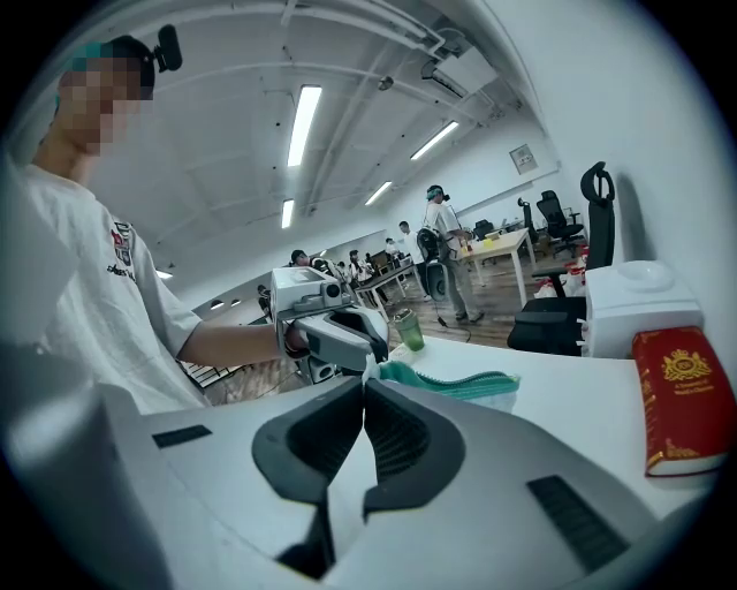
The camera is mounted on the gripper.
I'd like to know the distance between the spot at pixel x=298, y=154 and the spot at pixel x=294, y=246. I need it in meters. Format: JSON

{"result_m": 3.38}

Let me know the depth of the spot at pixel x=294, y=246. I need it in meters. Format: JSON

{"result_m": 4.97}

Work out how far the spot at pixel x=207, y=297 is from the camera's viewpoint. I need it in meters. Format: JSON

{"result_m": 3.97}

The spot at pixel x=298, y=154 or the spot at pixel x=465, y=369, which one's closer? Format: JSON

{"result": "spot at pixel x=465, y=369"}

